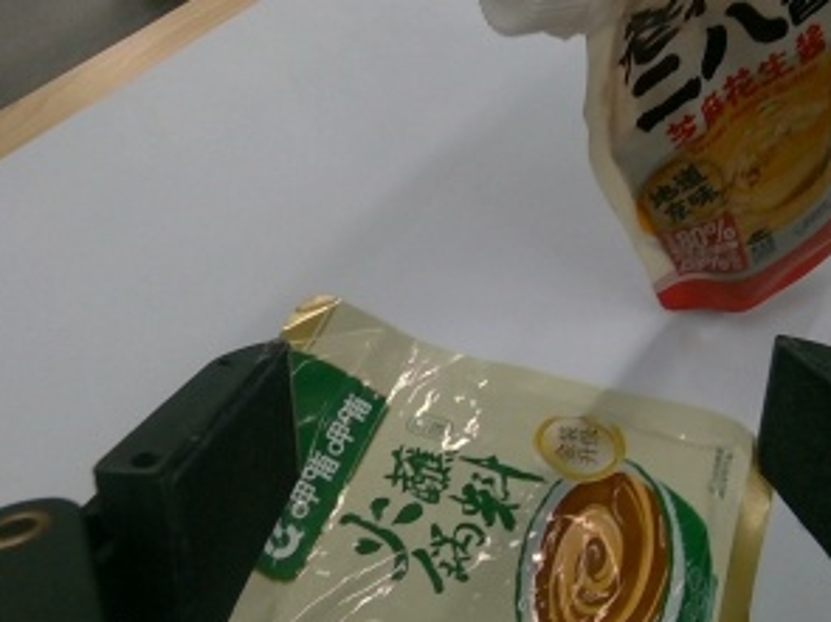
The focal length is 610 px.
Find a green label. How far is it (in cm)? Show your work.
Location: (339, 403)
Endpoints: (311, 550), (340, 369)
Span in the image = sqrt((340 - 311)^2 + (550 - 369)^2) = 183 px
Actual span ≈ 6.3 cm
Depth = focal length * actual span / span in the image = 610 * 6.3 / 183 = 21.0 cm
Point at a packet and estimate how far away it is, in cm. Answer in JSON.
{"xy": [519, 527], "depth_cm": 18.3}
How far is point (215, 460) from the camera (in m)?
0.07
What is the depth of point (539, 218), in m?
0.28
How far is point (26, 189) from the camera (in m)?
0.32
